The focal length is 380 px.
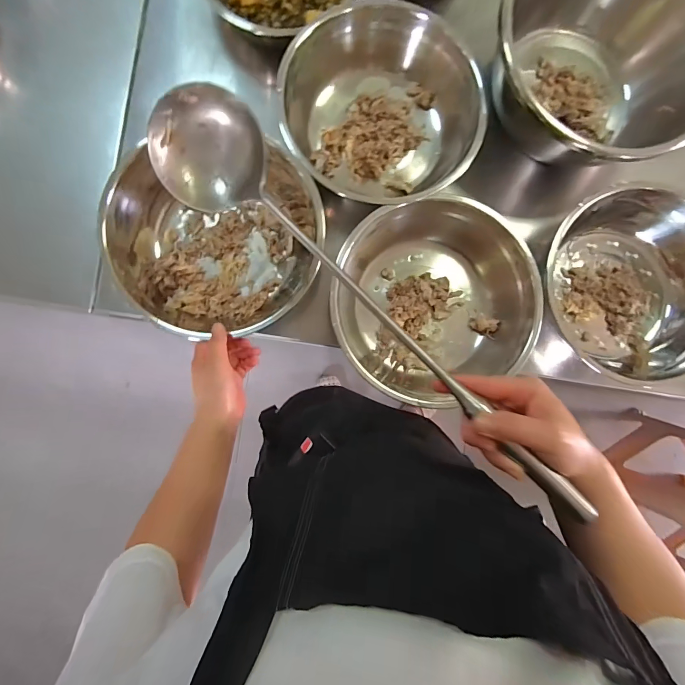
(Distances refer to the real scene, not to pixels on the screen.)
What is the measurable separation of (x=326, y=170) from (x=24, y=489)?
6.537 feet

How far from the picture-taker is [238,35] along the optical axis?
596mm

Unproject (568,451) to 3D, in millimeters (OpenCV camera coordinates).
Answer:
(170, 82, 285)

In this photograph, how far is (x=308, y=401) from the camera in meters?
0.66

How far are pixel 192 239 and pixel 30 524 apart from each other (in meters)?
1.91

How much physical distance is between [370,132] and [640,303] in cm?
46.5

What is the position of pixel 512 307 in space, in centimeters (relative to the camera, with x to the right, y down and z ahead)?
(23.7, -4.9, 52.6)

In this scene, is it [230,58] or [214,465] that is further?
[230,58]

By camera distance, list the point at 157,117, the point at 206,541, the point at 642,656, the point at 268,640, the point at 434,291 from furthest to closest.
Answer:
the point at 434,291 → the point at 206,541 → the point at 157,117 → the point at 642,656 → the point at 268,640

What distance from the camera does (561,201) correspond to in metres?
0.69

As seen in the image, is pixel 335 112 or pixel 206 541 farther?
pixel 335 112

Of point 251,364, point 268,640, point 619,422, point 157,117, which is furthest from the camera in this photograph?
point 619,422

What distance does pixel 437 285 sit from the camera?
547 mm

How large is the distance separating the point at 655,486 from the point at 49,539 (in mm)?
2293

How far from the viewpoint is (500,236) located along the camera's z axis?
0.50 metres

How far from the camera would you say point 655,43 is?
500mm

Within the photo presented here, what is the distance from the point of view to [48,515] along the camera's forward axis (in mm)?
1714

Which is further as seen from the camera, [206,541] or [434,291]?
[434,291]

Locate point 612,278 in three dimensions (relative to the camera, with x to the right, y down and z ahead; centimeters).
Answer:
(40.3, -9.5, 56.3)

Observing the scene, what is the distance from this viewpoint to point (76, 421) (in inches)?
75.84

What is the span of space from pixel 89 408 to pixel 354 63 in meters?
2.15

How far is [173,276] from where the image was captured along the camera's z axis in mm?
534

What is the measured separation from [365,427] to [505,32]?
1.671ft
